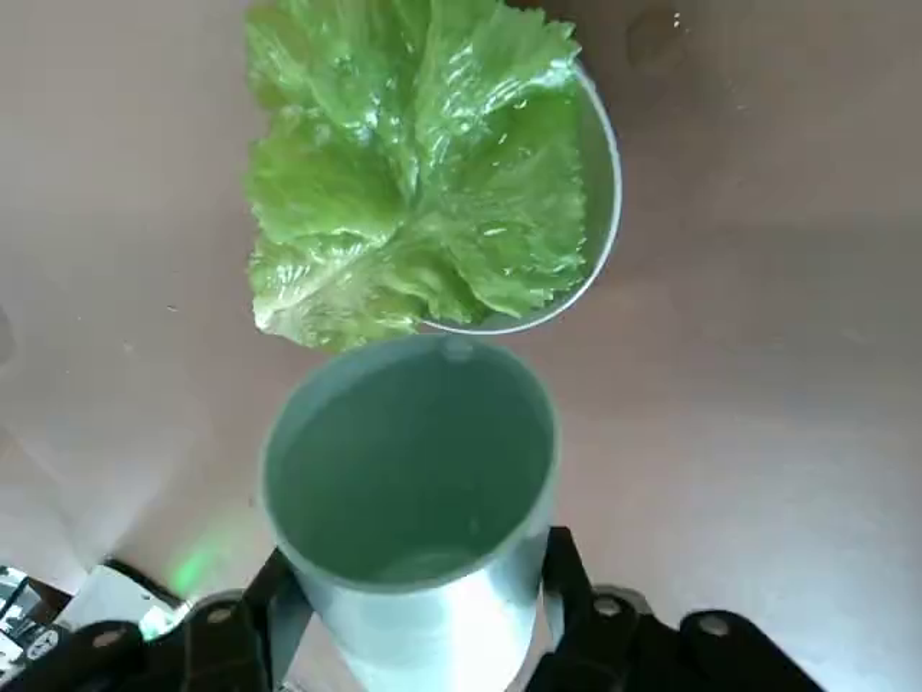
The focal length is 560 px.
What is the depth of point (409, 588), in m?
0.10
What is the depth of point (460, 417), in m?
0.16
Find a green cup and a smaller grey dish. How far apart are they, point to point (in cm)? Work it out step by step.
Green cup: pixel (411, 483), depth: about 17.2 cm
Smaller grey dish: pixel (602, 202), depth: about 17.3 cm
Gap in the image plane: about 10.5 cm
Depth gap = 17.3 - 17.2 = 0.1 cm
Straight-line distance = sqrt(gap in the image plane^2 + depth gap^2) = sqrt(10.5^2 + 0.1^2) = 10.5 cm
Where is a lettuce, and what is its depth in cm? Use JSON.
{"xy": [404, 166], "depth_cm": 18.8}
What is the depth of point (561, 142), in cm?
16.8
